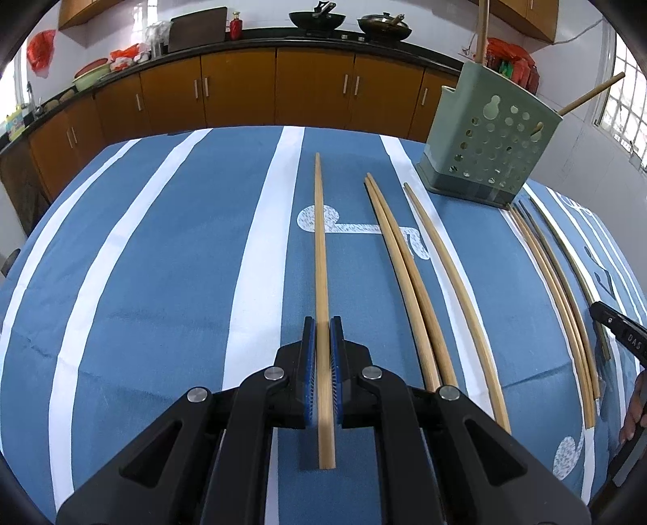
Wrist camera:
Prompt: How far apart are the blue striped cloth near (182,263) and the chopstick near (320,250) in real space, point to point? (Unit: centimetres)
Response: Approximately 9.3 cm.

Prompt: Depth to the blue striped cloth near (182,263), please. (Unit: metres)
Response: Approximately 0.148 m.

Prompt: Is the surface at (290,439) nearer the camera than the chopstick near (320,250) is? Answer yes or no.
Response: Yes.

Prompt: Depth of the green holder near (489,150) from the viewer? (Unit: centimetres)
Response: Approximately 18.8 cm.

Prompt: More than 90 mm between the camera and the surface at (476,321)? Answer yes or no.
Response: Yes.

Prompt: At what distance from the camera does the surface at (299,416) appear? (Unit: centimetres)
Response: Approximately 6.0 cm.

